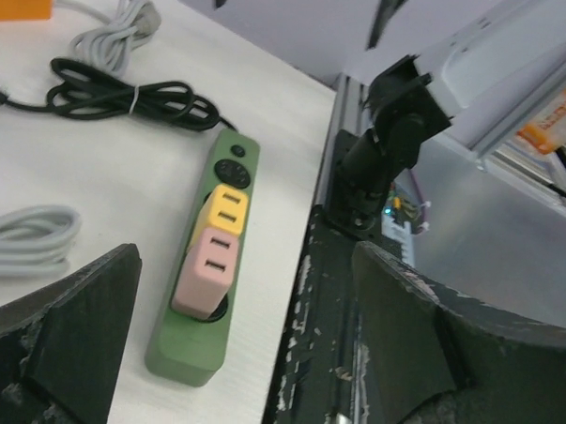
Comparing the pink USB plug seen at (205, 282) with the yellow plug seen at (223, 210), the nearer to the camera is the pink USB plug.
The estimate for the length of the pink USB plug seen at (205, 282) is 0.057 m.
